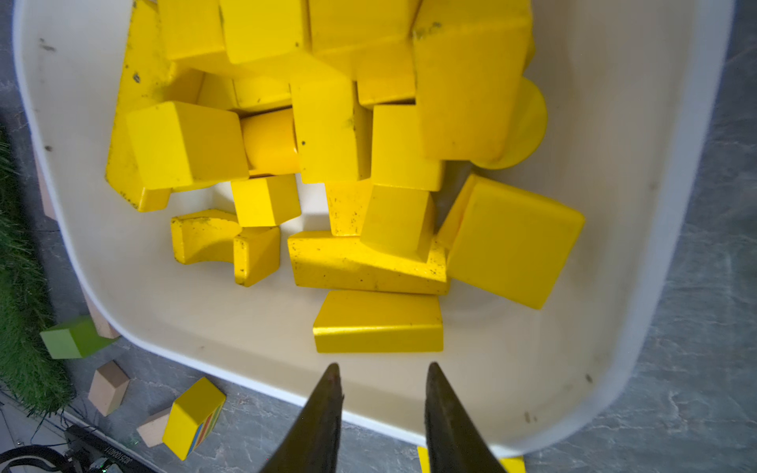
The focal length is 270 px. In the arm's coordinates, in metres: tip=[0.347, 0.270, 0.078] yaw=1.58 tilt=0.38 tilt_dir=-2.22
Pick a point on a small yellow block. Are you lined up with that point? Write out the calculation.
Small yellow block: pixel (364, 322)
Going straight down, the gripper lands at: (400, 335)
Offset right in the picture ≈ -0.018 m
Offset up in the picture ≈ 0.003 m
Picture right, in the arm's axes = (cos(yaw), sin(yaw)) = (cos(1.58), sin(1.58)) = (-0.009, 1.000)
Picture up, in the arm's axes = (-sin(yaw), cos(yaw)) = (-1.000, -0.009)
Move = offset right × picture right + offset up × picture up = -0.018 × (-0.009, 1.000) + 0.003 × (-1.000, -0.009) = (-0.003, -0.018) m
New position = tip + move = (0.347, 0.270) + (-0.003, -0.018) = (0.344, 0.252) m
Distance to move = √((-0.003)² + (-0.018)²) = 0.018 m
Lined up (within 0.02 m)? 0.018 < 0.02, so yes
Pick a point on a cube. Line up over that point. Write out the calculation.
Cube: pixel (195, 409)
Going straight down, the gripper lands at: (400, 335)
Offset right in the picture ≈ -0.177 m
Offset up in the picture ≈ -0.115 m
Picture right, in the arm's axes = (cos(yaw), sin(yaw)) = (cos(1.58), sin(1.58)) = (-0.009, 1.000)
Picture up, in the arm's axes = (-sin(yaw), cos(yaw)) = (-1.000, -0.009)
Move = offset right × picture right + offset up × picture up = -0.177 × (-0.009, 1.000) + (-0.115) × (-1.000, -0.009) = (0.117, -0.176) m
New position = tip + move = (0.347, 0.270) + (0.117, -0.176) = (0.464, 0.094) m
Distance to move = √(0.117² + (-0.176)²) = 0.211 m
Lined up already (within 0.02 m)? 0.211 ≥ 0.02, so no
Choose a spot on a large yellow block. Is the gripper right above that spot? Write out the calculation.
Large yellow block: pixel (519, 232)
Going straight down, the gripper lands at: (400, 335)
Offset right in the picture ≈ 0.039 m
Offset up in the picture ≈ 0.055 m
Picture right, in the arm's axes = (cos(yaw), sin(yaw)) = (cos(1.58), sin(1.58)) = (-0.009, 1.000)
Picture up, in the arm's axes = (-sin(yaw), cos(yaw)) = (-1.000, -0.009)
Move = offset right × picture right + offset up × picture up = 0.039 × (-0.009, 1.000) + 0.055 × (-1.000, -0.009) = (-0.055, 0.039) m
New position = tip + move = (0.347, 0.270) + (-0.055, 0.039) = (0.292, 0.309) m
Distance to move = √((-0.055)² + 0.039²) = 0.067 m
Lined up (within 0.02 m)? 0.067 ≥ 0.02, so no
